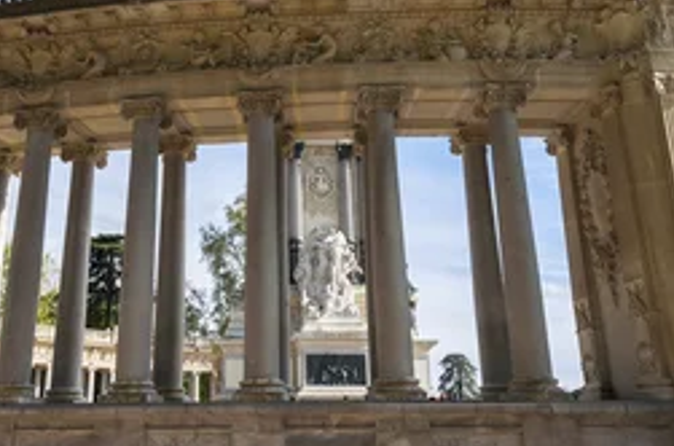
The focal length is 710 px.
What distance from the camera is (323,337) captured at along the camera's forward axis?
2041 centimetres

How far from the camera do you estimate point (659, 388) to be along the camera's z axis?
14179 millimetres

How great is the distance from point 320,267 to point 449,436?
9.87 metres

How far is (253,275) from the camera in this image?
14.1 metres

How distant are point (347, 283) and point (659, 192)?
31.8 ft

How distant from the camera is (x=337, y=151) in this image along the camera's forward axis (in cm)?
2563

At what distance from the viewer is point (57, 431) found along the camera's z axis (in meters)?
12.9

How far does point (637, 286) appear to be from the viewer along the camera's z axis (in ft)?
49.9

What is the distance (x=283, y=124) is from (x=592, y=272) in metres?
7.73

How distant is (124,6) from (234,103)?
125 inches

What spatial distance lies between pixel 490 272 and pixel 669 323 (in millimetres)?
3365

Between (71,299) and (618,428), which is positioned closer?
(618,428)

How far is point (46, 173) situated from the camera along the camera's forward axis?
15.3 meters

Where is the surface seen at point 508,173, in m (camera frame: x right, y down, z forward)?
(3.41, -1.05, 14.91)

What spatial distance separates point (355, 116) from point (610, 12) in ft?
19.3

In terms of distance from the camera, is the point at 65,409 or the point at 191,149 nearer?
the point at 65,409

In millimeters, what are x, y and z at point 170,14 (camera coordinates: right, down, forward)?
(-3703, -4606, 15166)

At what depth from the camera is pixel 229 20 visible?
15.4m

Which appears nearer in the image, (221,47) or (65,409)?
(65,409)

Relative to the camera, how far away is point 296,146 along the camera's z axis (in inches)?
708

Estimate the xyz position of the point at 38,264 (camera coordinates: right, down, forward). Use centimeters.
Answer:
(-653, 90, 1497)
